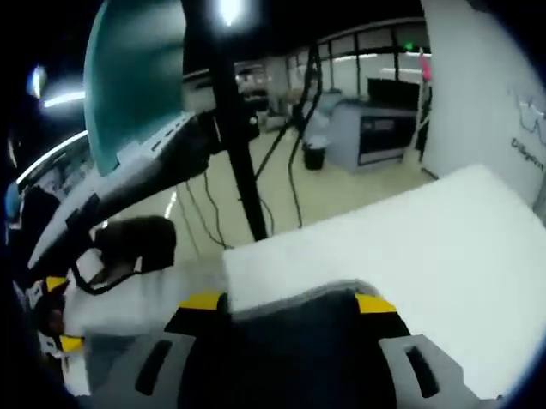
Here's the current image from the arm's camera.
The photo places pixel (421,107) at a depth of 1309mm.
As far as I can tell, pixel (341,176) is 1801mm from the camera.
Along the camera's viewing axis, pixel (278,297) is 141mm out.
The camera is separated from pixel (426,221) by 180mm.
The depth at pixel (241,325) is 122mm.
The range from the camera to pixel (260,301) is 142mm.
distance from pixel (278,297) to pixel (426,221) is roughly 212mm
